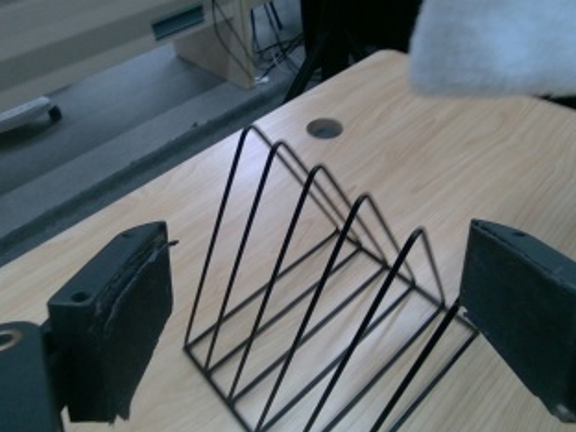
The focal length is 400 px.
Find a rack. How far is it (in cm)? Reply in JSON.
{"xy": [324, 346], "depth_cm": 32.9}
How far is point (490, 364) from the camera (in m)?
0.312
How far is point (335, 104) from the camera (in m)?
0.576
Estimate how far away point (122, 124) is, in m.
1.647
